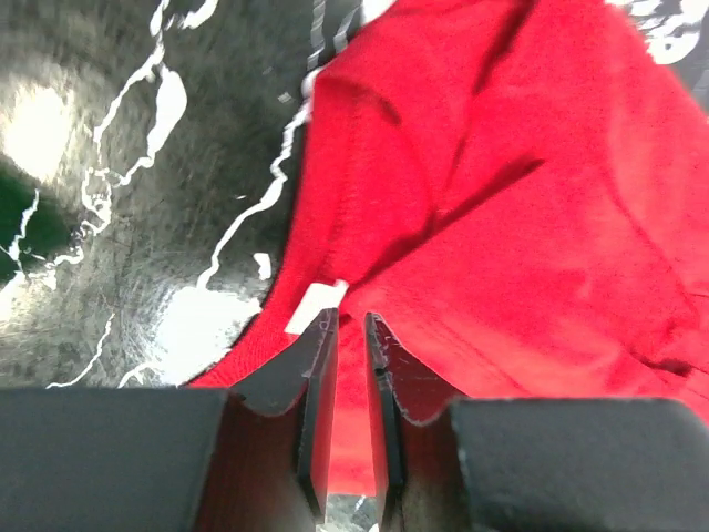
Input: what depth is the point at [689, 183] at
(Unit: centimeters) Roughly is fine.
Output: 22 centimeters
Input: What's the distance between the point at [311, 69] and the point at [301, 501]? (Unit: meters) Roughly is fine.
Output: 0.14 meters
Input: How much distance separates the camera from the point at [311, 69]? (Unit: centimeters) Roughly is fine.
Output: 15 centimeters
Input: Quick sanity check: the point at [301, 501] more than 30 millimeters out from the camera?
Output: yep
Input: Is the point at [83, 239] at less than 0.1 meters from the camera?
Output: nope
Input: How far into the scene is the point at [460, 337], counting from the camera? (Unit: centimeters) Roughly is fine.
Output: 21 centimeters
